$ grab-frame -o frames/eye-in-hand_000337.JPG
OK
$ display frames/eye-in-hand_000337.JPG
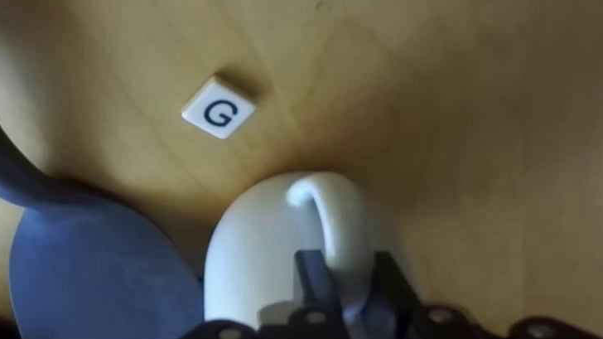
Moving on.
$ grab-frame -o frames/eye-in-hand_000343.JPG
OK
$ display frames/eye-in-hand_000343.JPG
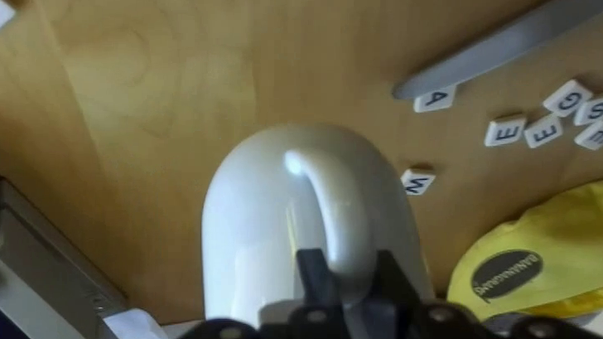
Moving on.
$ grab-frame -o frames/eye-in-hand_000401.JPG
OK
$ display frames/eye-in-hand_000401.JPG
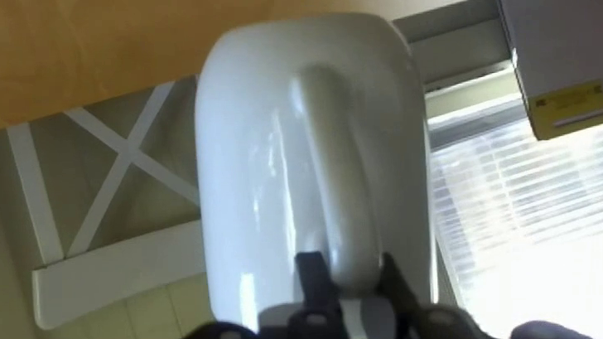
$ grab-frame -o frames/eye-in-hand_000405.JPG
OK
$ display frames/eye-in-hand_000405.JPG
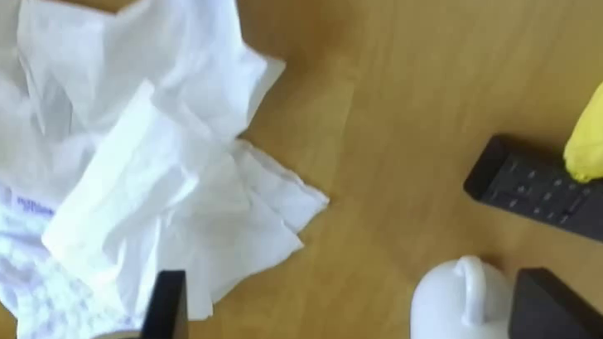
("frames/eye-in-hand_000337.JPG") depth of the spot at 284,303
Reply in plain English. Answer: Maybe 0.171 meters.
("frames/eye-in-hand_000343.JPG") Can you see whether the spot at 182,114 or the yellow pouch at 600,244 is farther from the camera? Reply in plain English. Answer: The yellow pouch at 600,244 sits farther back.
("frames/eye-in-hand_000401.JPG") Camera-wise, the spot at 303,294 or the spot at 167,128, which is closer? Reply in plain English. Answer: The spot at 303,294 is nearer the lens.
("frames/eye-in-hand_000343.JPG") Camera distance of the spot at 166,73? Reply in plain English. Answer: I'd estimate 0.258 meters.
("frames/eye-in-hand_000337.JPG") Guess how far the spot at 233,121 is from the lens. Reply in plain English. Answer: About 0.203 meters from the camera.
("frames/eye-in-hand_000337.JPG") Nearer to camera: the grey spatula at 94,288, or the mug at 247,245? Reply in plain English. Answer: The mug is closest.
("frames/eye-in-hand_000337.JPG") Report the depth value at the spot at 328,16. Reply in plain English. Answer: Roughly 0.182 meters from the viewpoint.
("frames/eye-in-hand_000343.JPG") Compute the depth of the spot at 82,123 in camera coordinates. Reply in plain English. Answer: Maybe 0.267 meters.
